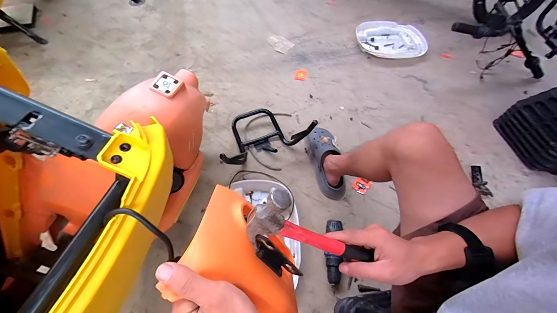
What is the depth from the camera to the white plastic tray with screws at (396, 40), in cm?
127.4
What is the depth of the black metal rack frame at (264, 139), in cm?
85.8
